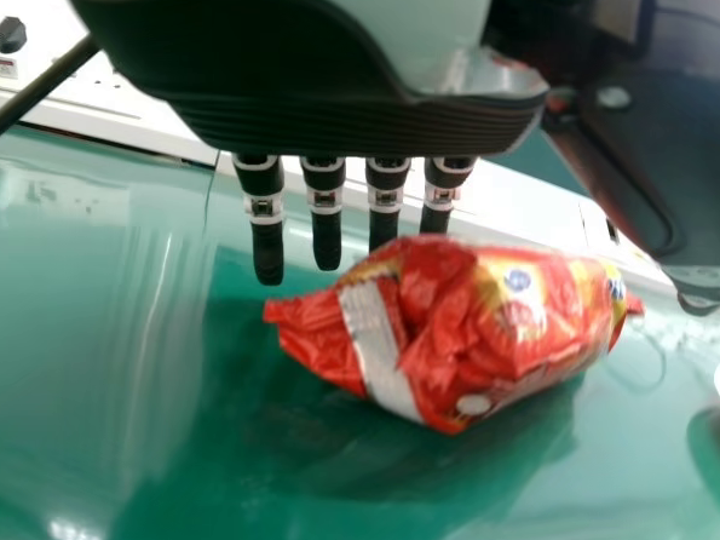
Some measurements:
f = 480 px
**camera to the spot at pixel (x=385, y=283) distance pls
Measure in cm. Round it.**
13 centimetres

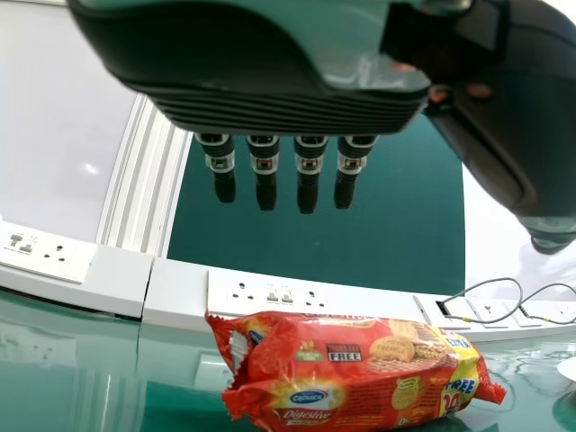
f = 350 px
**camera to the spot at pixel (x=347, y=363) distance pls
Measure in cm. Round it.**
14 centimetres

